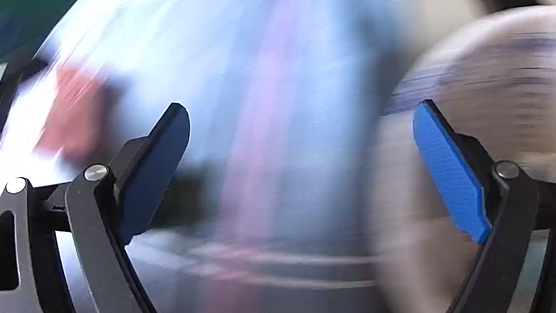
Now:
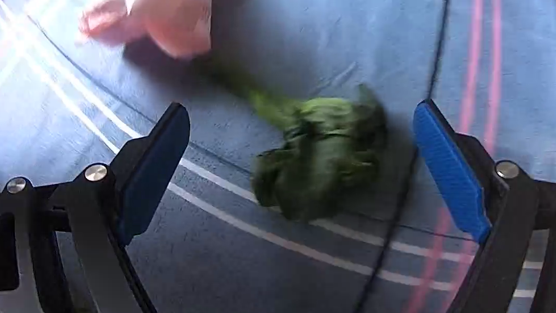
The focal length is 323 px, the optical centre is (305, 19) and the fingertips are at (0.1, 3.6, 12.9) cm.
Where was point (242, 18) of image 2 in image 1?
[109, 124]
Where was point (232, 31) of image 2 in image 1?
[106, 134]
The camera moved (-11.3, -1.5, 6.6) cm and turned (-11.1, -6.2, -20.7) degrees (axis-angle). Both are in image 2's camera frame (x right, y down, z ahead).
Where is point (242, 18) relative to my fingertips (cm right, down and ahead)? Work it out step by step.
In image 1: (109, 124)
Lens distortion: too large to triangulate
Depth ≈ 19.2 cm
Right of the camera = (x − centre x) × depth ÷ focal length = (242 − 305) × 19.2 ÷ 323 = -3.7 cm
Down from the camera = (y − centre y) × depth ÷ focal length = (18 − 19) × 19.2 ÷ 323 = -0.1 cm
Offset = (right, down, depth) − fingertips = (-3.7, -0.1, 19.2) − (0.1, 3.6, 12.9) = (-3.8, -3.7, 6.3) cm
Is that point where the fingertips would close? no
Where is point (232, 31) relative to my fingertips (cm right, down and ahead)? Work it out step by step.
In image 1: (106, 134)
Lens distortion: too large to triangulate
Depth ≈ 18.6 cm
Right of the camera = (x − centre x) × depth ÷ focal length = (232 − 305) × 18.6 ÷ 323 = -4.2 cm
Down from the camera = (y − centre y) × depth ÷ focal length = (31 − 19) × 18.6 ÷ 323 = 0.7 cm
Offset = (right, down, depth) − fingertips = (-4.2, 0.7, 18.6) − (0.1, 3.6, 12.9) = (-4.3, -2.9, 5.7) cm
Is that point where the fingertips would close? no
